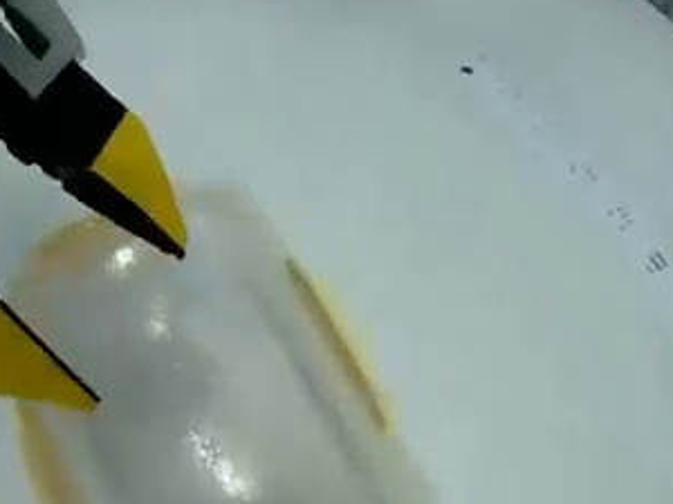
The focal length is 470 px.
The depth of the yellow latch at pixel (337, 346) is 22.6 cm.
Weighing pixel (176, 7) against pixel (418, 406) for camera distance, the nearer is pixel (418, 406).
Checking pixel (660, 388) against the container at pixel (216, 402), the farther from the camera turns out to be pixel (660, 388).
Pixel (514, 364) has a depth from the camera of 23.3 cm.
The vector from the yellow latch at pixel (337, 346) to pixel (514, 364) has a length of 9.5 cm.
Out of pixel (393, 484) and pixel (245, 231), the one further from the camera is pixel (245, 231).
The picture puts pixel (297, 455) at a depth of 19.6 cm.
